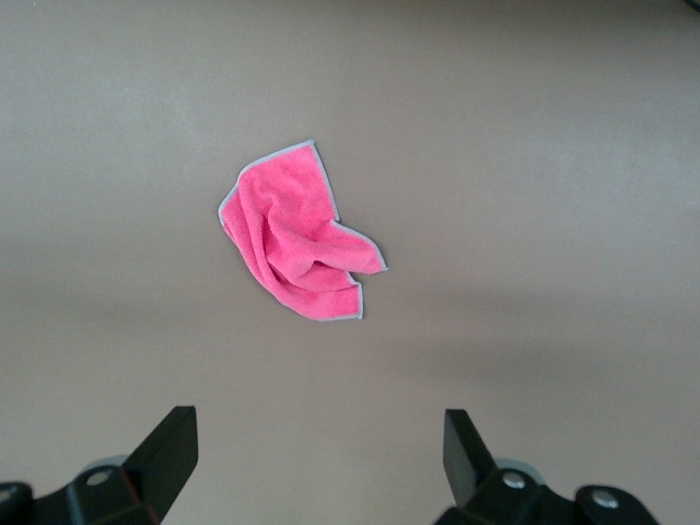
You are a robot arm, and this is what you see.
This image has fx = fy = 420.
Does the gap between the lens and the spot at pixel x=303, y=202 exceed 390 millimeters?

Yes.

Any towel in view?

Yes.

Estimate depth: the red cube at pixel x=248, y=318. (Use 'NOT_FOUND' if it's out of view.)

NOT_FOUND

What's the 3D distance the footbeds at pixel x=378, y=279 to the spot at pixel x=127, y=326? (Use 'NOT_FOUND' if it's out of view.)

NOT_FOUND

